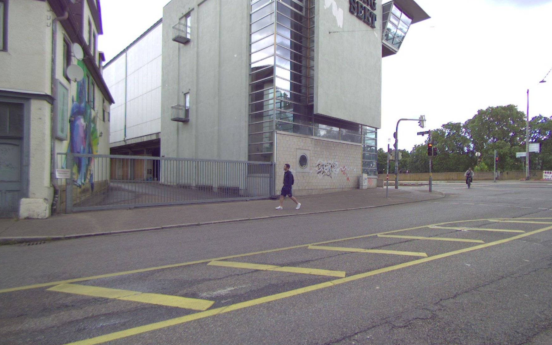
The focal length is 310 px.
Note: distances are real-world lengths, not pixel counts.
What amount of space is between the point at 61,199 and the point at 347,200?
12050 millimetres

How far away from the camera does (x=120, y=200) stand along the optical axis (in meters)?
13.7

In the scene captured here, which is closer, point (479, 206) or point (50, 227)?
point (50, 227)

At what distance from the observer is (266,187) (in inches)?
699

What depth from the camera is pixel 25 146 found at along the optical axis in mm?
9259

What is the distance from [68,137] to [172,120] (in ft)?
44.6

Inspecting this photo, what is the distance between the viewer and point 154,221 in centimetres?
922

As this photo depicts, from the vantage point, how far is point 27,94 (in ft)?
30.3

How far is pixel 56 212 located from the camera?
1000cm

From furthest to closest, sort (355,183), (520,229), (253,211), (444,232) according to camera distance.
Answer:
(355,183), (253,211), (520,229), (444,232)

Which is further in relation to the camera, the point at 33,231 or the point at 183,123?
the point at 183,123

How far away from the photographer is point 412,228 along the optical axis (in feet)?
25.1

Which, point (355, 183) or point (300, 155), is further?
point (355, 183)

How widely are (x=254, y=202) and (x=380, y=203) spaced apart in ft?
19.0

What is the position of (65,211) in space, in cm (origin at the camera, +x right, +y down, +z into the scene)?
(-706, 125, 1035)

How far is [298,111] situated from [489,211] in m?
11.5

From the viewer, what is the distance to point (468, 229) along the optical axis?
7646 millimetres

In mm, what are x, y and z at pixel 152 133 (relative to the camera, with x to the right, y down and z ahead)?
(-13017, -3931, 32461)

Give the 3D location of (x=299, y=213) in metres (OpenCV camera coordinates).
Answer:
(0.86, 1.43, 11.24)

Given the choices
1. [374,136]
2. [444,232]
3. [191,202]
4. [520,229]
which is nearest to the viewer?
[444,232]

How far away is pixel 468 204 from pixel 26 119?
52.3 feet

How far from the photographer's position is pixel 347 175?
23.0m

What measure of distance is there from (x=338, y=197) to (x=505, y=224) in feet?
28.7
